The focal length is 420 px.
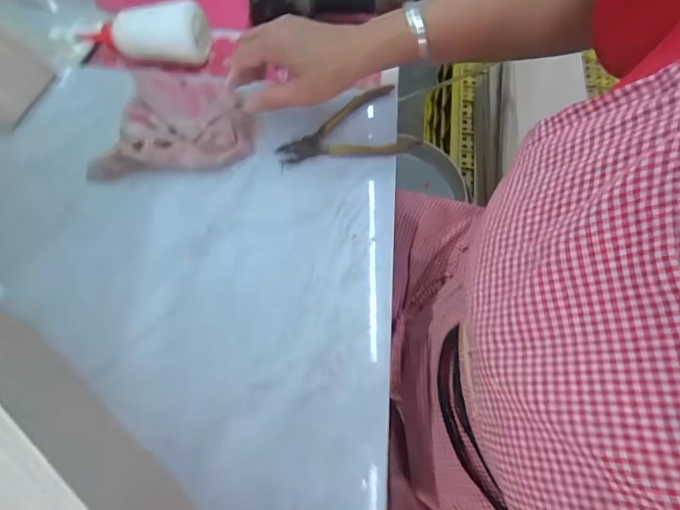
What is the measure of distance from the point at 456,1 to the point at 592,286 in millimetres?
285

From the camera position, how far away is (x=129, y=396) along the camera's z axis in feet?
1.170

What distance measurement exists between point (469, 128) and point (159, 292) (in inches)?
31.60

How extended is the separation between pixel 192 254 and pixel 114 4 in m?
0.391

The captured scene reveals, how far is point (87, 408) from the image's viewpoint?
1.135 ft

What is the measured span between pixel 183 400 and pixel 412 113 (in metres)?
1.142

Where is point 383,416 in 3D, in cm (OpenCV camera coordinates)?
(3.8, 13.9, 36.4)

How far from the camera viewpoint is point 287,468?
344mm

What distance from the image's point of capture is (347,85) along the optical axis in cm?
39.5

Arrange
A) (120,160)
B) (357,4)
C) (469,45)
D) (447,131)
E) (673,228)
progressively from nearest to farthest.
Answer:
(673,228) → (469,45) → (120,160) → (357,4) → (447,131)

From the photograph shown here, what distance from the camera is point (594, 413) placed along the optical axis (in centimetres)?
16.9

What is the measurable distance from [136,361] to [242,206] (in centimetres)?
17.3

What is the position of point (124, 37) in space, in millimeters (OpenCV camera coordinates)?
(-246, -249, 482)

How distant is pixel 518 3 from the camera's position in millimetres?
346

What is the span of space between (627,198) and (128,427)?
0.378 metres

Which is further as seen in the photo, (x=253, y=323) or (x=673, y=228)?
(x=253, y=323)

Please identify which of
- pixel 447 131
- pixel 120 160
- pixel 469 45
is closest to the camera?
pixel 469 45

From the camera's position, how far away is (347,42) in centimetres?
38.0

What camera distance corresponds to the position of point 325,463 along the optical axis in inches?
13.69

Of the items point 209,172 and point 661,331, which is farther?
point 209,172

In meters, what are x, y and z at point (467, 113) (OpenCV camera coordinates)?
(0.293, -0.326, 0.971)

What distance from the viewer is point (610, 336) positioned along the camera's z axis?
176 mm

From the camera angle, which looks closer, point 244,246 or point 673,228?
point 673,228
